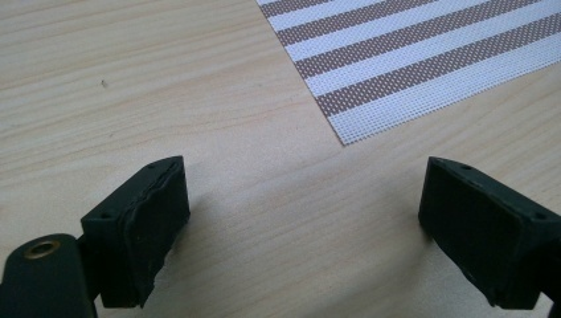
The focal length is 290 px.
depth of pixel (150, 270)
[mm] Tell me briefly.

Pixel (150, 270) sits 68 mm from the camera.

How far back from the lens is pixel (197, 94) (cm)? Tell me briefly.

The estimated depth of pixel (197, 94) from the camera is 12.7 cm.

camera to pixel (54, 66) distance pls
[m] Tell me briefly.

Pixel (54, 66) appears at a camera distance of 0.135 m.

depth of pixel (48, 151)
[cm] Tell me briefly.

Pixel (48, 151) has a depth from the camera of 11.4 cm.

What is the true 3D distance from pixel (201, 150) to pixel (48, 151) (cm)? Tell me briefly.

Taking depth into account, pixel (201, 150) and pixel (48, 151) are 6.2 cm apart.

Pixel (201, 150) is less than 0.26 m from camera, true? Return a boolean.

true

